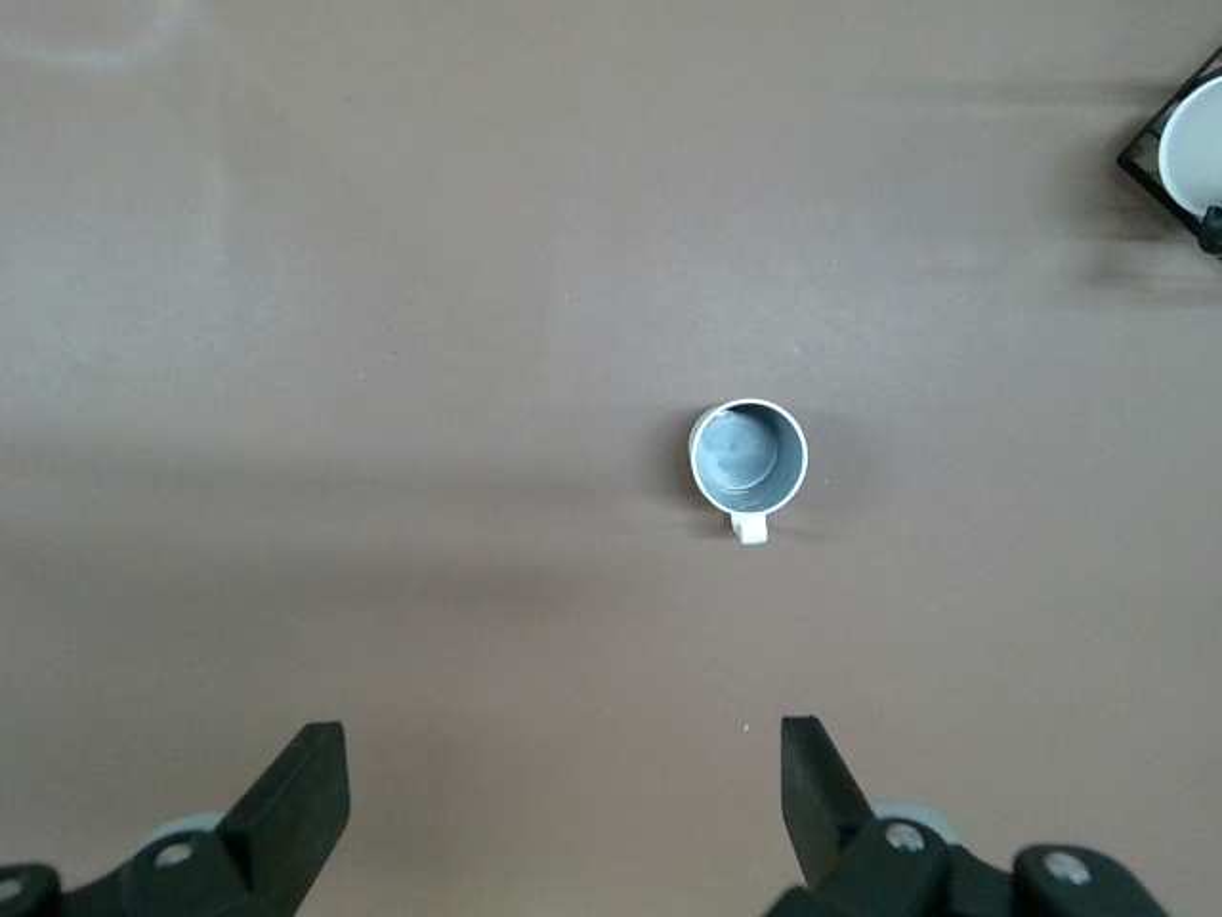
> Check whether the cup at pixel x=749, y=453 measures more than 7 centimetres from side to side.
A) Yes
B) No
A
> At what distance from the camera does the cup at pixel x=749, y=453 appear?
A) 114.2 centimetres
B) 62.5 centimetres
B
